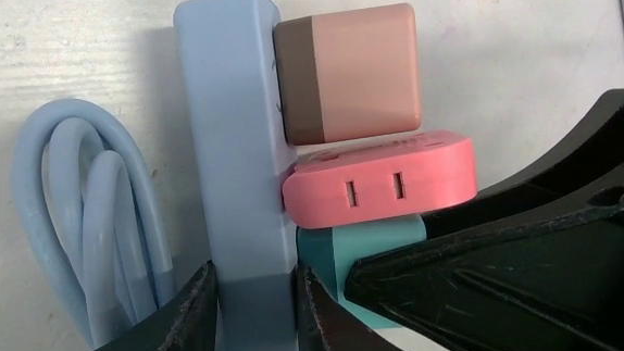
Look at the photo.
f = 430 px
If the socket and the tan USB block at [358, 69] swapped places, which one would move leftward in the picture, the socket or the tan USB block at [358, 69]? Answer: the tan USB block
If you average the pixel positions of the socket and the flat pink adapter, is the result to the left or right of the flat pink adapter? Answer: left
